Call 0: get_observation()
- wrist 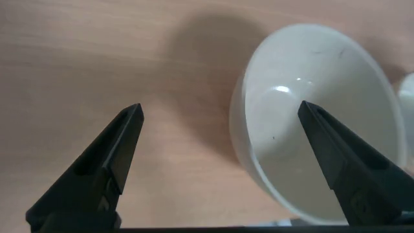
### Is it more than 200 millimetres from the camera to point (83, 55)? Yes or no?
No.

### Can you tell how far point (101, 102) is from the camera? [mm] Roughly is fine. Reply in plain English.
The estimated depth of point (101, 102) from the camera is 155 millimetres.

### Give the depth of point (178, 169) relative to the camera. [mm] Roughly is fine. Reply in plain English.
Point (178, 169) sits 161 millimetres from the camera.

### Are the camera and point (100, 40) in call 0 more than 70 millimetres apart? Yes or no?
Yes.

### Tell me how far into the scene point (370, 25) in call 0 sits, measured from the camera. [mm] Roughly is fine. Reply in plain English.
The range from the camera to point (370, 25) in call 0 is 288 millimetres.

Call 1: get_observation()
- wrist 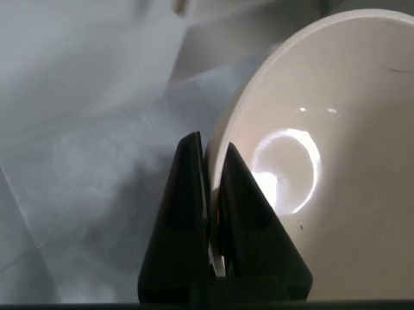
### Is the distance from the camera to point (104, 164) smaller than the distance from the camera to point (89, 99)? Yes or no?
No.

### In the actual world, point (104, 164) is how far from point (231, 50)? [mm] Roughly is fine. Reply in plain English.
A string stretched from point (104, 164) to point (231, 50) would measure 438 millimetres.

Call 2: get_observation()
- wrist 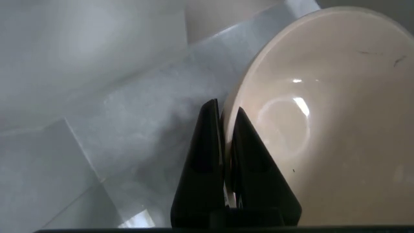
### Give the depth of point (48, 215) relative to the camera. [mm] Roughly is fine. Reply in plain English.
Point (48, 215) appears at a camera distance of 483 millimetres.

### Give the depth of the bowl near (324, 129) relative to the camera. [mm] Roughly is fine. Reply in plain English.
The picture puts the bowl near (324, 129) at a depth of 161 millimetres.

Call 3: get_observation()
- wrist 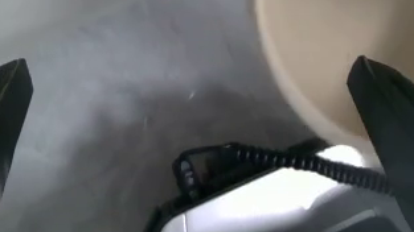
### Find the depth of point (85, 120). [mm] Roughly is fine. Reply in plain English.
From the lens, point (85, 120) is about 704 millimetres away.

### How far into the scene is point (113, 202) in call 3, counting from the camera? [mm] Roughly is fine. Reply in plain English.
The range from the camera to point (113, 202) in call 3 is 720 millimetres.

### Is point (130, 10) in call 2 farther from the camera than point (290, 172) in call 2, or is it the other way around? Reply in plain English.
For point (130, 10) in call 2 versus point (290, 172) in call 2, the deeper object is point (130, 10) in call 2.

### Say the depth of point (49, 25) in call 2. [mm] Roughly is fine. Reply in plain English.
As far as I can tell, point (49, 25) in call 2 is 166 millimetres from the camera.

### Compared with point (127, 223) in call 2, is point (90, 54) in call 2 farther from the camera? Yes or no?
No.

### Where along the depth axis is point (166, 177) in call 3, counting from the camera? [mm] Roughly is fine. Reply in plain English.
Relative to the camera, point (166, 177) in call 3 sits at a depth of 732 millimetres.

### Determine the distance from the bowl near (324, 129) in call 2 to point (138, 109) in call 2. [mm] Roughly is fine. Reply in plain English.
The distance of the bowl near (324, 129) in call 2 from point (138, 109) in call 2 is about 609 millimetres.

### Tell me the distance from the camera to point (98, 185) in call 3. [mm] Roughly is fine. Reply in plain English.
Looking through the camera, point (98, 185) in call 3 is about 714 millimetres away.

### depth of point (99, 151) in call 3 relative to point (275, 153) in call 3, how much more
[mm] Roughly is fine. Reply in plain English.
The depth gap between point (275, 153) in call 3 and the farther point (99, 151) in call 3 is 204 millimetres.

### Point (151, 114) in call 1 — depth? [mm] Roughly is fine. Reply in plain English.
The scene depth at point (151, 114) in call 1 is 771 millimetres.

